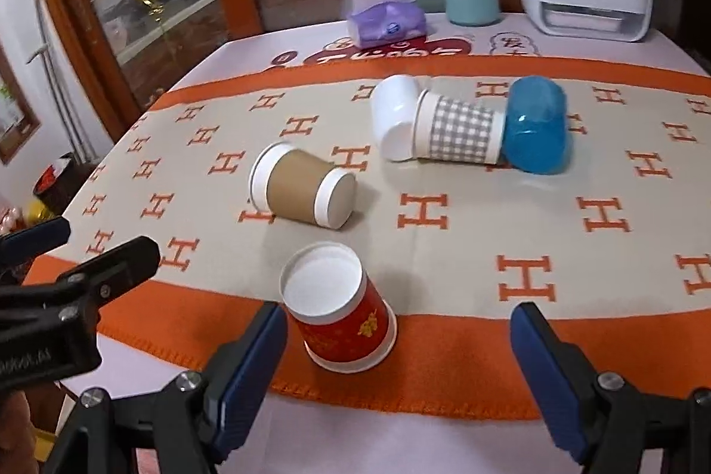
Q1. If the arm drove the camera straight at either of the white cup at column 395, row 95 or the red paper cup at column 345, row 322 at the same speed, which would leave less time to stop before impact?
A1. The red paper cup.

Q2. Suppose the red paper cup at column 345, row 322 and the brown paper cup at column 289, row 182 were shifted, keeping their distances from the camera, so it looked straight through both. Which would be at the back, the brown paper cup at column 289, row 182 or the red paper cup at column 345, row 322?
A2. The brown paper cup.

